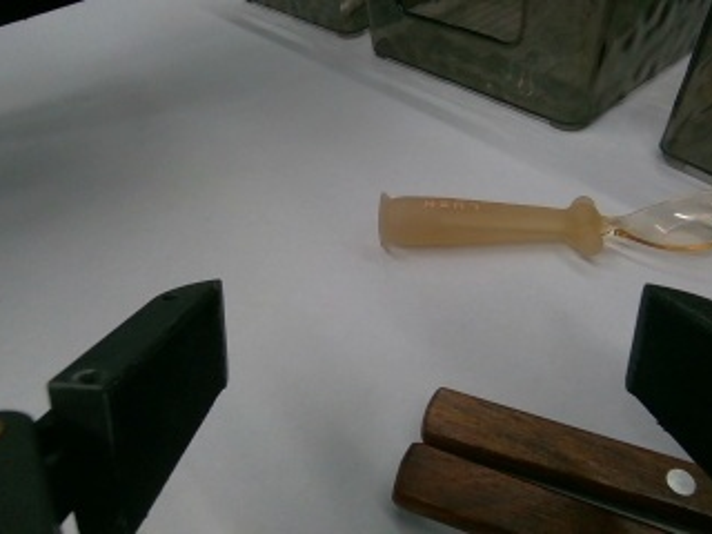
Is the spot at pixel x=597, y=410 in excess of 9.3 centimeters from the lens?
yes
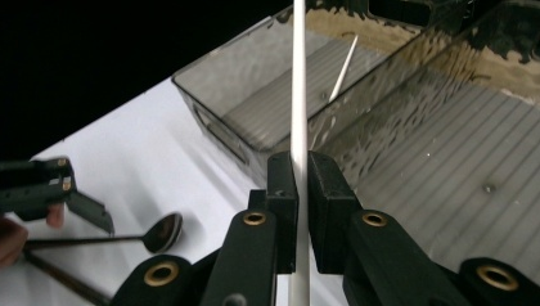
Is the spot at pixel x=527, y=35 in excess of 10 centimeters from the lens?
yes
